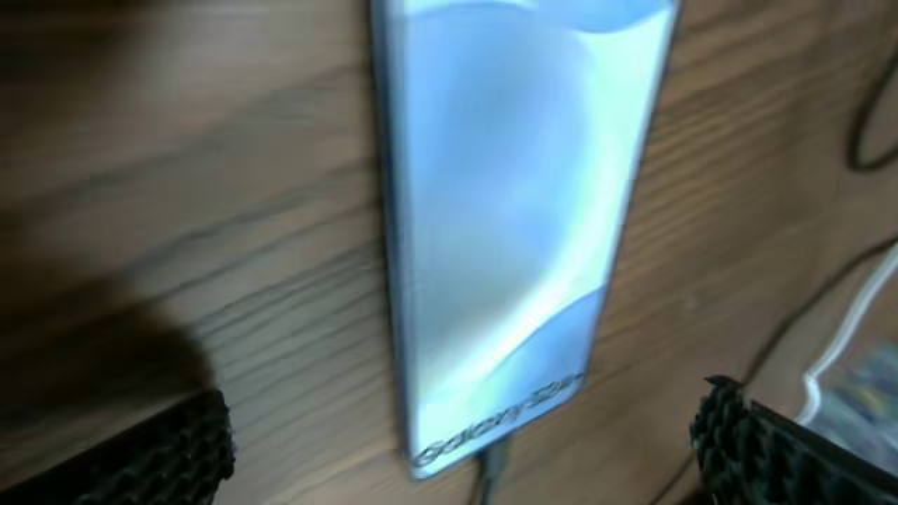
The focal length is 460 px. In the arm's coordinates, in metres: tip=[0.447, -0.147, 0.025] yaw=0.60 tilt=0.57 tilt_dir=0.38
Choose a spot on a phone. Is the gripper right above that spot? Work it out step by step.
Phone: pixel (519, 211)
Where the gripper would land: (386, 333)
Offset right in the picture ≈ 0.036 m
Offset up in the picture ≈ 0.028 m
Picture right, in the arm's axes = (cos(yaw), sin(yaw)) = (cos(0.60), sin(0.60)) = (0.825, 0.565)
Picture up, in the arm's axes = (-sin(yaw), cos(yaw)) = (-0.565, 0.825)
Move = offset right * picture right + offset up * picture up = 0.036 * (0.825, 0.565) + 0.028 * (-0.565, 0.825) = (0.014, 0.043) m
Goal = tip + move = (0.447, -0.147) + (0.014, 0.043) = (0.461, -0.104) m
Length of the move = sqrt(0.014^2 + 0.043^2) = 0.045 m
Lined up (within 0.02 m)? 0.045 >= 0.02, so no
